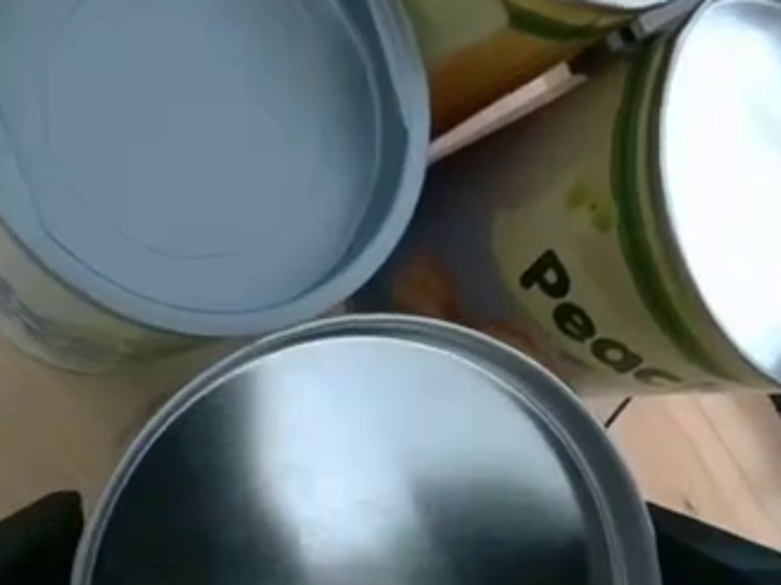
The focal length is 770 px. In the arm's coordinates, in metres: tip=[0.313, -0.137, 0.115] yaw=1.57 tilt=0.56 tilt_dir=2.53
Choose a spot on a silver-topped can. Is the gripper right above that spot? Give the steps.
Silver-topped can: pixel (353, 576)
Spot straight below the gripper: (352, 517)
Offset right in the picture ≈ -0.011 m
Offset up in the picture ≈ -0.005 m
Picture right, in the arm's axes = (cos(yaw), sin(yaw)) = (cos(1.57), sin(1.57)) = (0.001, 1.000)
Picture up, in the arm's axes = (-sin(yaw), cos(yaw)) = (-1.000, 0.001)
Move = offset right * picture right + offset up * picture up = -0.011 * (0.001, 1.000) + (-0.005) * (-1.000, 0.001) = (0.005, -0.011) m
New position = tip + move = (0.313, -0.137) + (0.005, -0.011) = (0.318, -0.148) m
Distance to move = sqrt(0.005^2 + (-0.011)^2) = 0.012 m
Lined up (within 0.02 m)? 0.012 < 0.02, so yes
